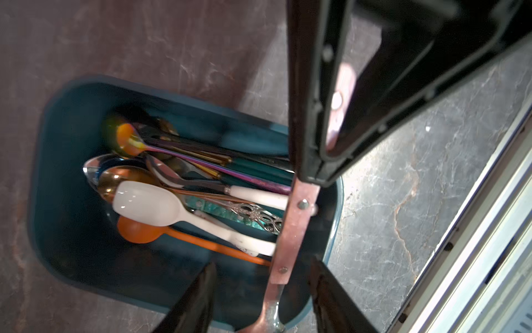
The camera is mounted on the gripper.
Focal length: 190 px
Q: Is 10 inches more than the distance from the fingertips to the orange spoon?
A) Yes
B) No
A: A)
